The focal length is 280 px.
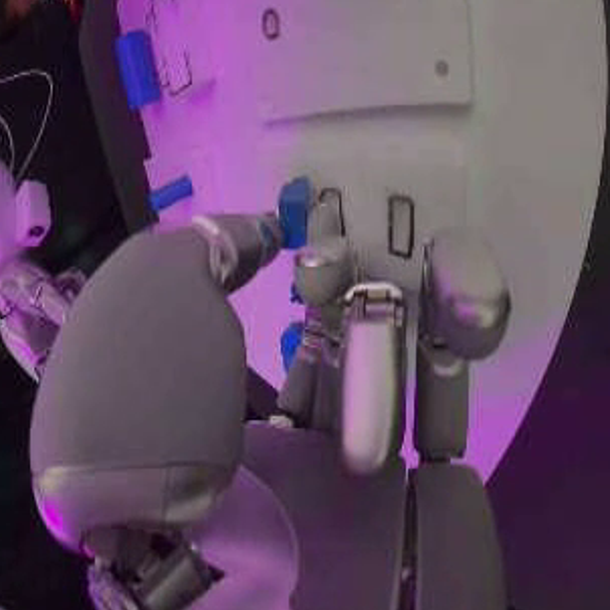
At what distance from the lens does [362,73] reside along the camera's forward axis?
94 millimetres

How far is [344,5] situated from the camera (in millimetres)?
83

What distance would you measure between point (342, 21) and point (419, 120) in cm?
4.5

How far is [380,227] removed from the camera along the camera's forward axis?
0.12m

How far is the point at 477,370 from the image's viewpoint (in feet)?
0.42

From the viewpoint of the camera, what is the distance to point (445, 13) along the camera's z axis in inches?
2.59

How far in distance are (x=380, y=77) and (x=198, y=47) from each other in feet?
0.40

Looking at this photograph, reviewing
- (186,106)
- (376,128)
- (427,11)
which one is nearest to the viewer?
(427,11)

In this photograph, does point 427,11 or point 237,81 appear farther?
point 237,81

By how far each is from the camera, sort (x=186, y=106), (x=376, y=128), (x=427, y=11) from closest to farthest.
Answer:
(x=427, y=11) < (x=376, y=128) < (x=186, y=106)

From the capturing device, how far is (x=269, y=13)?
0.336 feet

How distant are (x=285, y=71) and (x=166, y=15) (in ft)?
0.38

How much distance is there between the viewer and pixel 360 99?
3.94 inches

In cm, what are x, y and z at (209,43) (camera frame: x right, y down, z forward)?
(-5.7, -13.3, 13.4)

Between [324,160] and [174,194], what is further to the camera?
[174,194]

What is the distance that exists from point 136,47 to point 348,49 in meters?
0.20

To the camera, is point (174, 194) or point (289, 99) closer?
point (289, 99)

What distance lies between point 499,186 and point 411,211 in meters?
0.04

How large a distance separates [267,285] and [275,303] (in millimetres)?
14

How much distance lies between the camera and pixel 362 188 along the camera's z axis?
12.1 centimetres

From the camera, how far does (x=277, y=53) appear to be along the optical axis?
4.41 inches

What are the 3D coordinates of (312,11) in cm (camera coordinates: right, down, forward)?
(0.7, -10.1, 9.1)

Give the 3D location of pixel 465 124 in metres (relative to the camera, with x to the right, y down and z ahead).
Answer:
(0.062, -0.051, 0.084)
